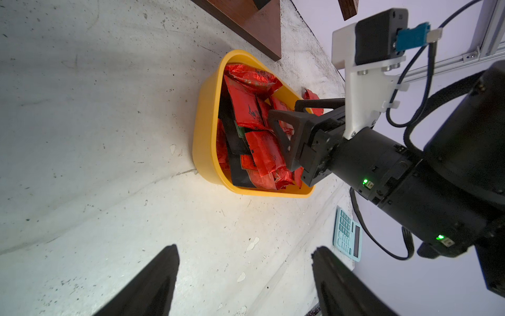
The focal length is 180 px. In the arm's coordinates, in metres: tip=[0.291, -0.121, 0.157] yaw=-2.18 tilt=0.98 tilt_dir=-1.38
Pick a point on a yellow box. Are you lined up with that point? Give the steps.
Yellow box: pixel (207, 166)
Spot straight below the gripper: (153, 222)
Error right in the image ≈ 0.032 m
Error up in the image ≈ 0.056 m
Image right, in the arm's axes = (cos(yaw), sin(yaw)) = (cos(-2.18), sin(-2.18)) = (-0.572, -0.820)
Image up, in the arm's axes = (-sin(yaw), cos(yaw)) = (0.820, -0.572)
Move = error right · image right + error up · image up = 0.032 · (-0.572, -0.820) + 0.056 · (0.820, -0.572) = (0.028, -0.058) m
New position = tip + move = (0.291, -0.121) + (0.028, -0.058) = (0.319, -0.179) m
Distance to move = √(0.028² + (-0.058)²) = 0.064 m
Lined up (within 0.02 m)? 0.064 ≥ 0.02, so no
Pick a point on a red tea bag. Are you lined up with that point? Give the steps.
Red tea bag: pixel (262, 141)
Spot straight below the gripper: (153, 222)
Error right in the image ≈ 0.101 m
Error up in the image ≈ 0.091 m
Image right, in the arm's axes = (cos(yaw), sin(yaw)) = (cos(-2.18), sin(-2.18)) = (-0.572, -0.820)
Image up, in the arm's axes = (-sin(yaw), cos(yaw)) = (0.820, -0.572)
Move = error right · image right + error up · image up = 0.101 · (-0.572, -0.820) + 0.091 · (0.820, -0.572) = (0.017, -0.135) m
New position = tip + move = (0.291, -0.121) + (0.017, -0.135) = (0.308, -0.256) m
Distance to move = √(0.017² + (-0.135)²) = 0.136 m
Lined up (within 0.02 m)? 0.136 ≥ 0.02, so no
